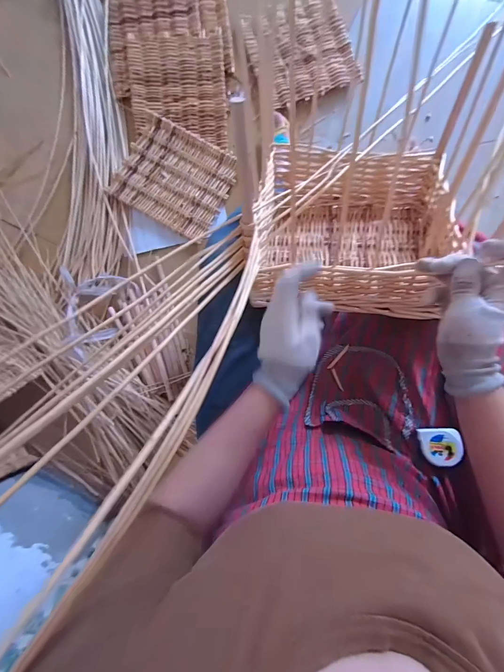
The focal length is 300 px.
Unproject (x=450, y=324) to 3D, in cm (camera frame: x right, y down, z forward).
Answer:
(22.0, -1.3, 33.7)

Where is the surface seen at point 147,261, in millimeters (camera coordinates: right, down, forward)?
(-298, -211, 867)

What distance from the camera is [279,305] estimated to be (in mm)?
373

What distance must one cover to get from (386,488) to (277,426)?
157mm

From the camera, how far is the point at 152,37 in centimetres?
81.9

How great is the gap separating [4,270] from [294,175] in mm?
811

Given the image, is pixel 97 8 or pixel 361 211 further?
pixel 97 8

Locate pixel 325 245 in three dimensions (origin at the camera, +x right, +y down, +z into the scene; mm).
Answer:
(135, -166, 556)

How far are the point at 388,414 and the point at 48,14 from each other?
4.628 feet

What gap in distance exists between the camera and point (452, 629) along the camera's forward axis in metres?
0.173

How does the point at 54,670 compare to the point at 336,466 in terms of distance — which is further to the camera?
the point at 336,466

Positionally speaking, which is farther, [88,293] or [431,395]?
[88,293]

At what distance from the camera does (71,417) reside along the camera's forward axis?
30.93 inches

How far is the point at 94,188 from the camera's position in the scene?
0.858 meters

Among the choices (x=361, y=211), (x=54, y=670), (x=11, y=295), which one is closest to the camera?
(x=54, y=670)

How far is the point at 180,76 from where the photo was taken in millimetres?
828

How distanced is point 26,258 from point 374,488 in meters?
0.991

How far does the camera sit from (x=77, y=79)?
86.4cm

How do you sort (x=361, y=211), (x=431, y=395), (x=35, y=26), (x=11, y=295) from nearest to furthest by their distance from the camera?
1. (x=431, y=395)
2. (x=361, y=211)
3. (x=11, y=295)
4. (x=35, y=26)

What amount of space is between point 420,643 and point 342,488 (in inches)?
6.97

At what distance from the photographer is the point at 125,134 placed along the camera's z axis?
86.6 cm

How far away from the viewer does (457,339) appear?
33.5cm

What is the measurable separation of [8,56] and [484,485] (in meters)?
1.511
